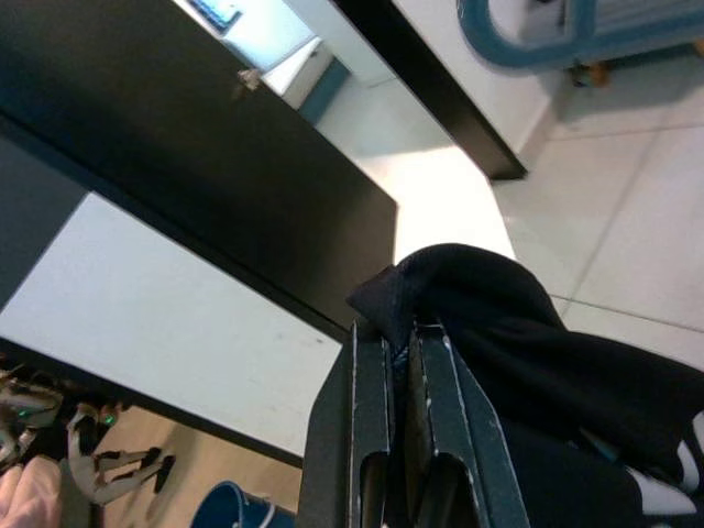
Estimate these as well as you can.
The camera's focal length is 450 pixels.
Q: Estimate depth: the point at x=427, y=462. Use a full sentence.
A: The photo places the point at x=427, y=462 at a depth of 6.7 cm.
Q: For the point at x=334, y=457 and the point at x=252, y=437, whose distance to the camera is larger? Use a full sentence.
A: Of the point at x=334, y=457 and the point at x=252, y=437, the one sitting further away is the point at x=252, y=437.
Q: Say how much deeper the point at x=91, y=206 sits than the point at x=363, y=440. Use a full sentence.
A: The camera's distance to the point at x=91, y=206 is greater than its distance to the point at x=363, y=440 by 77.7 cm.
